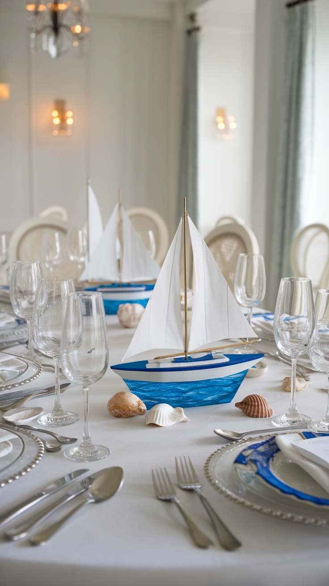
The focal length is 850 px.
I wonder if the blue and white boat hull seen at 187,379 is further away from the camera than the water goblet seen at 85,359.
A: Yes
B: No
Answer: A
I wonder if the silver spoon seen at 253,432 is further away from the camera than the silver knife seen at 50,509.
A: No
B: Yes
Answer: B
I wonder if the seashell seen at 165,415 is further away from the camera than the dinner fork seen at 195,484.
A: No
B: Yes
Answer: B
